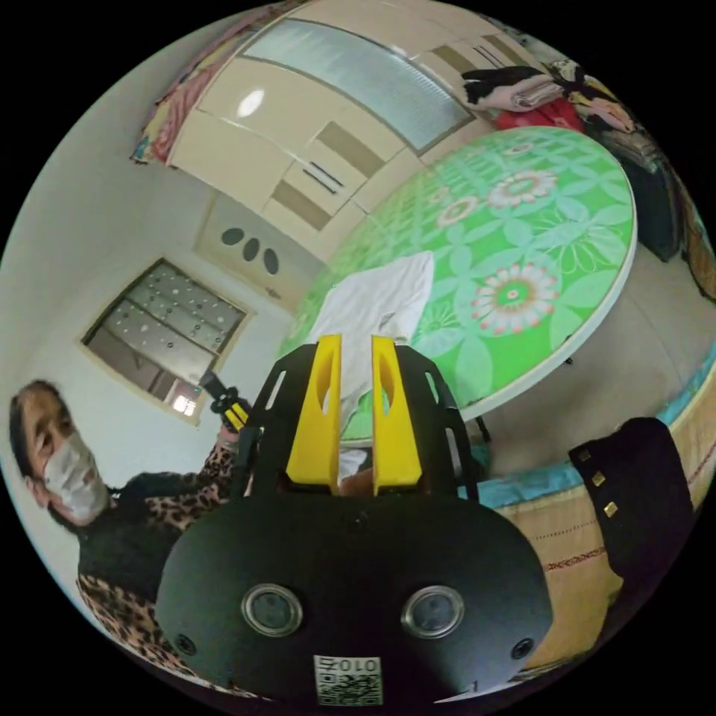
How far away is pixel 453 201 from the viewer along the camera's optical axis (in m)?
0.274

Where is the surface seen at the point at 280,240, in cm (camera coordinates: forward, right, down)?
(153.2, -67.6, -107.8)

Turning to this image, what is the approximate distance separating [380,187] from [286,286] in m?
1.325

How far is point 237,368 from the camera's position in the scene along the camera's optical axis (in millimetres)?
1609

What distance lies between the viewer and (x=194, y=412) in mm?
1264

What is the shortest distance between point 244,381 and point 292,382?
1.772 m

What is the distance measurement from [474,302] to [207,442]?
1712 millimetres

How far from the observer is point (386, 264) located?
1.104 feet

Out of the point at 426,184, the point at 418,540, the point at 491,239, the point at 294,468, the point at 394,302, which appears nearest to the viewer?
the point at 418,540

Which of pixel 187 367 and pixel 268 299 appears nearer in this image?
pixel 187 367

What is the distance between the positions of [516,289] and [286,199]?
125.0cm

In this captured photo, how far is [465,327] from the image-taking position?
0.156m

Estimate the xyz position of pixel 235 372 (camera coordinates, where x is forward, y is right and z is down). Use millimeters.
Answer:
(1582, -1038, 46)

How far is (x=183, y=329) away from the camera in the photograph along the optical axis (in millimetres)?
1421

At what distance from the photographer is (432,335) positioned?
0.180m

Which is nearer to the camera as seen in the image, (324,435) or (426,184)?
(324,435)

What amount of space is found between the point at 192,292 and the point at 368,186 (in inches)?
70.48

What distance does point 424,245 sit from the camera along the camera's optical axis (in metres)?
0.274

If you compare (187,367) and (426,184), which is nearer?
(426,184)

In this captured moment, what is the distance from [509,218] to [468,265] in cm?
8.4

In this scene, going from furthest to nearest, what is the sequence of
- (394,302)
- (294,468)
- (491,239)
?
1. (394,302)
2. (491,239)
3. (294,468)

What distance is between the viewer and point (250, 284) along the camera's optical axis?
186.8cm

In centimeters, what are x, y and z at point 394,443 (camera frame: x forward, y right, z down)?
(6.9, 1.2, 2.6)
